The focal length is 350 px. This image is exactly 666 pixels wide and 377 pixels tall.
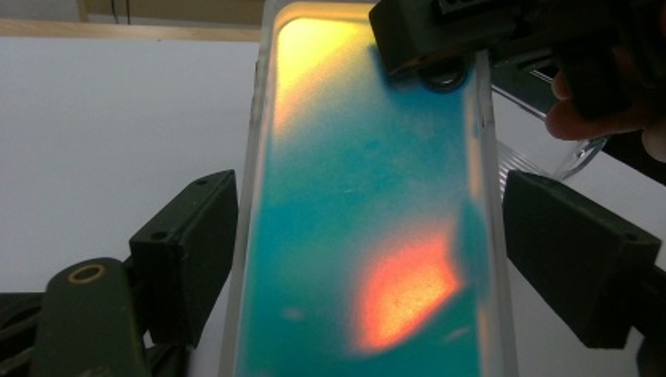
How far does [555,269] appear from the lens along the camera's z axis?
0.252ft

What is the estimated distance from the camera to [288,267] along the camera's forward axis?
0.085 meters

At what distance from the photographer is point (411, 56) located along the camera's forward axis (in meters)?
0.104

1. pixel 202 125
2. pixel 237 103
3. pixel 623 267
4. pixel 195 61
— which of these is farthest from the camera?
pixel 195 61

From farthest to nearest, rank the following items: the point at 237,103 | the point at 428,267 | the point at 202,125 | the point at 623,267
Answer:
the point at 237,103
the point at 202,125
the point at 428,267
the point at 623,267

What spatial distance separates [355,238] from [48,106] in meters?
0.256

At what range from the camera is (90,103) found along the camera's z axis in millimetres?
246

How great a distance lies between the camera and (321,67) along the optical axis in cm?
10.1

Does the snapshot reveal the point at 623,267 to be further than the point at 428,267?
No

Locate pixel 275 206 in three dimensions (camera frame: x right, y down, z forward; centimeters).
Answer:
(-1.5, 0.5, 8.9)

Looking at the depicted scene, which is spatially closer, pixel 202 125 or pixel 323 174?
pixel 323 174

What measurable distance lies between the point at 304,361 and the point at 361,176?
0.047 meters

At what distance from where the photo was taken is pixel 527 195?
8.2 centimetres

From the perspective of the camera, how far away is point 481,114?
0.312 feet

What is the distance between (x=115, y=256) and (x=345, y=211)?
130 millimetres

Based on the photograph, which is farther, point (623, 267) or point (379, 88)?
point (379, 88)

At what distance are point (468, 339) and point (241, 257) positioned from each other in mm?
56

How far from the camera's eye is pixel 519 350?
0.173 meters

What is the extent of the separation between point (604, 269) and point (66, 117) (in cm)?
28.7

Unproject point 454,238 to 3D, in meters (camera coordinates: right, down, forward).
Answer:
(0.030, 0.012, 0.085)

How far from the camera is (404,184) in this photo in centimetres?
9.0

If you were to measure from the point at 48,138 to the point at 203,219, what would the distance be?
0.202 m

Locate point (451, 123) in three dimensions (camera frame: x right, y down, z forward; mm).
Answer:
(32, -18, 94)
